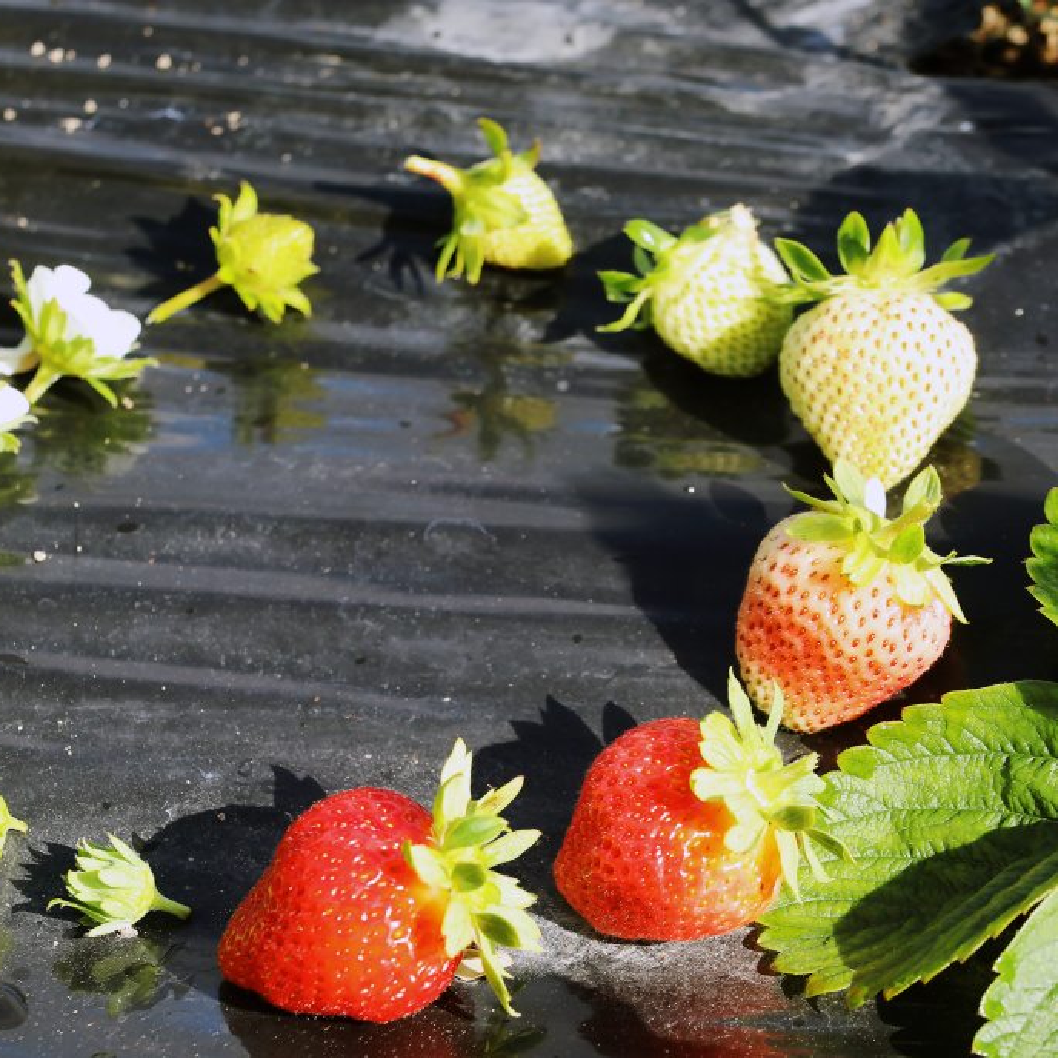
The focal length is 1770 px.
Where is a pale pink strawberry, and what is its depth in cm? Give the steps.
Pixel: (846, 603)
Edges: (785, 723), (928, 468)
Size in pixels = sqrt((928 - 785)^2 + (723 - 468)^2) = 292 px
Physical size ≈ 4.1 cm
Distance from the camera = focal length * physical size / size in pixels = 1770 * 4.1 / 292 = 24.9 cm
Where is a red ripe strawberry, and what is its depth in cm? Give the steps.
Pixel: (382, 903)
Edges: (226, 974), (532, 831)
Size in pixels = sqrt((532 - 226)^2 + (974 - 831)^2) = 338 px
Physical size ≈ 4.2 cm
Distance from the camera = focal length * physical size / size in pixels = 1770 * 4.2 / 338 = 22.0 cm
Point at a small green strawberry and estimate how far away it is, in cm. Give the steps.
Pixel: (877, 345)
Edges: (877, 479), (891, 223)
Size in pixels = sqrt((891 - 877)^2 + (479 - 223)^2) = 256 px
Physical size ≈ 4.0 cm
Distance from the camera = focal length * physical size / size in pixels = 1770 * 4.0 / 256 = 27.7 cm
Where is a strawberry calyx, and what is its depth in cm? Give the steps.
Pixel: (471, 872)
Edges: (457, 740), (505, 1012)
Size in pixels = sqrt((505 - 457)^2 + (1012 - 740)^2) = 276 px
Physical size ≈ 3.4 cm
Distance from the camera = focal length * physical size / size in pixels = 1770 * 3.4 / 276 = 21.8 cm
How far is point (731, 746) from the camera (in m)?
0.22
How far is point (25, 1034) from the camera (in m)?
0.23
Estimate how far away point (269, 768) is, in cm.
26.0
